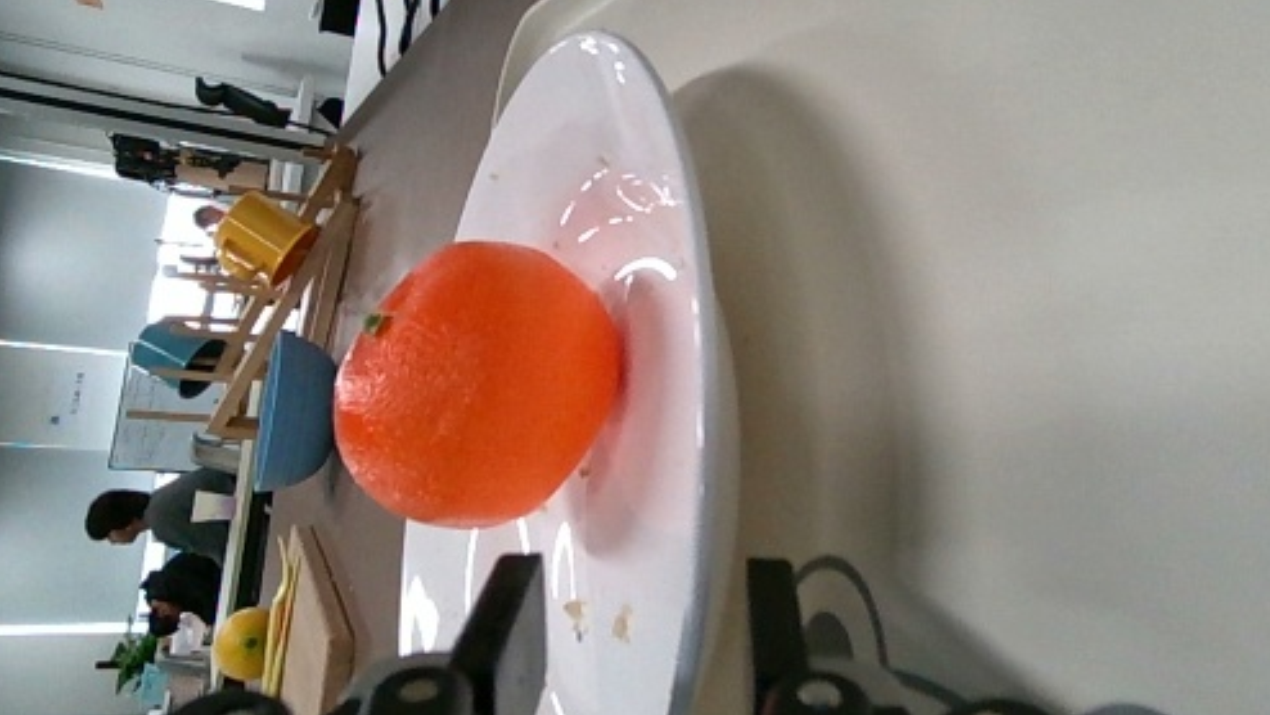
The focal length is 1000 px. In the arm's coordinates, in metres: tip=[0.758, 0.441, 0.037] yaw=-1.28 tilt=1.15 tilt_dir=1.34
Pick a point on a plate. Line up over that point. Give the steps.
Plate: at (587, 173)
Going straight down, the gripper lands at: (827, 617)
Offset right in the image ≈ -0.069 m
Offset up in the image ≈ 0.112 m
Image right, in the arm's axes = (cos(yaw), sin(yaw)) = (cos(-1.28), sin(-1.28)) = (0.287, -0.958)
Image up, in the arm's axes = (-sin(yaw), cos(yaw)) = (0.958, 0.287)
Move = offset right × image right + offset up × image up = -0.069 × (0.287, -0.958) + 0.112 × (0.958, 0.287) = (0.087, 0.098) m
Target = tip + move = (0.758, 0.441) + (0.087, 0.098) = (0.845, 0.539) m
Length of the move = √(0.087² + 0.098²) = 0.131 m
Lined up before moving (within 0.02 m)? 0.131 ≥ 0.02, so no
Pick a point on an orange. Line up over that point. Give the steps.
Orange: at (479, 381)
Going straight down, the gripper lands at: (827, 617)
Offset right in the image ≈ -0.058 m
Offset up in the image ≈ 0.051 m
Image right, in the arm's axes = (cos(yaw), sin(yaw)) = (cos(-1.28), sin(-1.28)) = (0.287, -0.958)
Image up, in the arm's axes = (-sin(yaw), cos(yaw)) = (0.958, 0.287)
Move = offset right × image right + offset up × image up = -0.058 × (0.287, -0.958) + 0.051 × (0.958, 0.287) = (0.032, 0.070) m
Target = tip + move = (0.758, 0.441) + (0.032, 0.070) = (0.790, 0.511) m
Length of the move = √(0.032² + 0.070²) = 0.077 m
Lined up before moving (within 0.02 m)? 0.077 ≥ 0.02, so no
